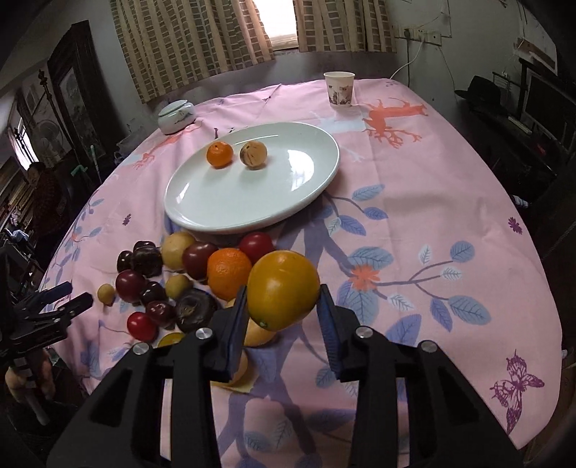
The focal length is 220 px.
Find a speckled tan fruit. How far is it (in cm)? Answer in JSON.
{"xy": [253, 154], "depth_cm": 30.2}
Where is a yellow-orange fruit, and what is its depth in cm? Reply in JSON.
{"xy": [283, 290], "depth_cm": 9.6}
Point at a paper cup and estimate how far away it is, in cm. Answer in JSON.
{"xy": [338, 89], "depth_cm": 40.6}
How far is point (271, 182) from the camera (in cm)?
29.1
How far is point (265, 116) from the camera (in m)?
0.488
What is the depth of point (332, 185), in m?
0.267
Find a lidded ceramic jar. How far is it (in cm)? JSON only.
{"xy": [176, 116], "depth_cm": 55.9}
